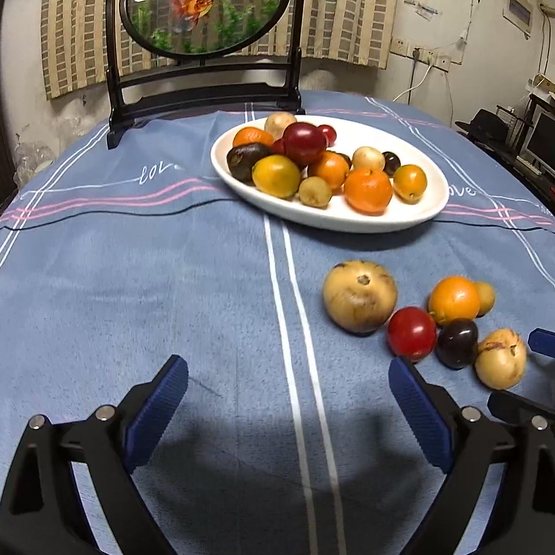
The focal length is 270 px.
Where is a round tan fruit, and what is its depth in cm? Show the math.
Pixel: (359, 293)
Opposite edges: (323, 297), (397, 297)
Size in the image = 397 - 323 = 74 px
Actual size ≈ 4.3 cm
Depth = focal length · actual size / size in the image = 270 · 4.3 / 74 = 15.7 cm
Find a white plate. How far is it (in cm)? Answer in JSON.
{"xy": [352, 135], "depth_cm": 33.8}
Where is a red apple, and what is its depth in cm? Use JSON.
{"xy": [305, 143], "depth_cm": 20.7}
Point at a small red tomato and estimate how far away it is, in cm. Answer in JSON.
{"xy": [411, 327], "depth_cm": 13.7}
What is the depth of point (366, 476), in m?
0.10
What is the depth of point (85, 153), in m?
0.32
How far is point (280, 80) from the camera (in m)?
0.90
